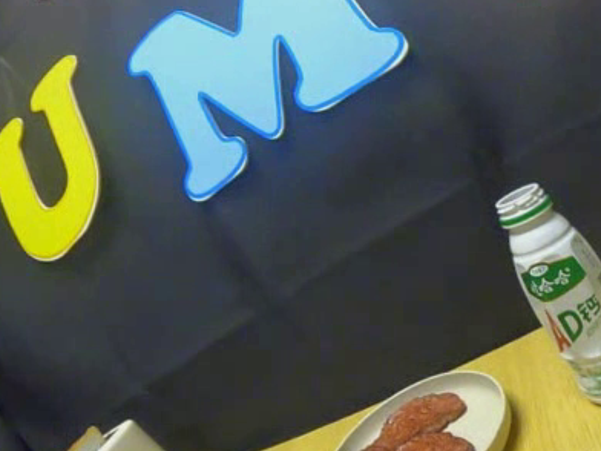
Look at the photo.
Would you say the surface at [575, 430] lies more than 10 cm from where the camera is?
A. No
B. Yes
B. Yes
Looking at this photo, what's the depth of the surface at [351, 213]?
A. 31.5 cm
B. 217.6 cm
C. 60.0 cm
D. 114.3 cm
C. 60.0 cm
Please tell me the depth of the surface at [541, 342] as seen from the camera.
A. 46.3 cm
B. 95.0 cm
A. 46.3 cm
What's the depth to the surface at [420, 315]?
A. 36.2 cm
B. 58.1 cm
B. 58.1 cm
